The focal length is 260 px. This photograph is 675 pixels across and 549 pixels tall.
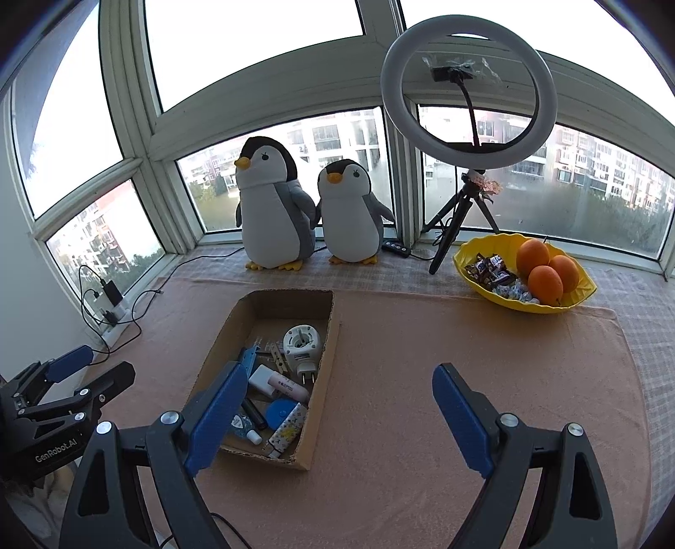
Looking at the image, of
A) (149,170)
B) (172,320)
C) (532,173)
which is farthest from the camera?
(149,170)

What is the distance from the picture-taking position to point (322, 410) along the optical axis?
12.72 inches

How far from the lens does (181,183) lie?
678mm

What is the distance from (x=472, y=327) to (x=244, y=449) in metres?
0.38

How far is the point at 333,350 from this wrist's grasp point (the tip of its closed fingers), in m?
0.25

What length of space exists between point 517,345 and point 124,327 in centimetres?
88.8

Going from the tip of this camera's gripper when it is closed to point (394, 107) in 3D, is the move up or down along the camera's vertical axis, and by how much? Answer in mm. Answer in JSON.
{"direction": "up", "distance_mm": 302}

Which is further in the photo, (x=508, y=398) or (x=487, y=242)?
(x=487, y=242)

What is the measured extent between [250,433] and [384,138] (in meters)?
0.58

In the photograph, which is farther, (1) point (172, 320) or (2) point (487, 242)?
(1) point (172, 320)

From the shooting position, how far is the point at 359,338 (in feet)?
1.33

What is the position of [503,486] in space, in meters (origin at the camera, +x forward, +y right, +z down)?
(0.044, 0.043, 0.050)

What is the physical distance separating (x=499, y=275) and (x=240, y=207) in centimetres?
58.4

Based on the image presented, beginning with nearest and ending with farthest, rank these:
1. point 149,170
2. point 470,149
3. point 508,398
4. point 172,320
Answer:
point 508,398, point 470,149, point 172,320, point 149,170

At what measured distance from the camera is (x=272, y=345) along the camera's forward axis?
0.41m

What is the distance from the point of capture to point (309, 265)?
1.924 feet

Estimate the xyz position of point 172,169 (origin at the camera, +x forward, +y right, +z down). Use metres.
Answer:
(0.631, -0.523, -0.392)

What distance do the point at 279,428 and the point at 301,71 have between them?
0.59 metres

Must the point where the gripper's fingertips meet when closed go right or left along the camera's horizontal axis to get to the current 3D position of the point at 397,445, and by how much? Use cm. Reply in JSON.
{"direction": "right", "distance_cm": 6.9}

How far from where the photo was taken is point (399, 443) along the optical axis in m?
0.27

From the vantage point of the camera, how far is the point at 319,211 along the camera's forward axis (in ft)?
1.76

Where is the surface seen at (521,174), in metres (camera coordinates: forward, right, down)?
(0.423, 0.399, -0.261)

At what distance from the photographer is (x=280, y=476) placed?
10.16 inches

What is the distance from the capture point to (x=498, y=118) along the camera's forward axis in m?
0.35

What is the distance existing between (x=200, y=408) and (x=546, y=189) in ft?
2.23

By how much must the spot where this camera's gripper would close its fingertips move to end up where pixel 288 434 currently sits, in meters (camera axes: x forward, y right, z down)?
(0.147, -0.061, 0.132)
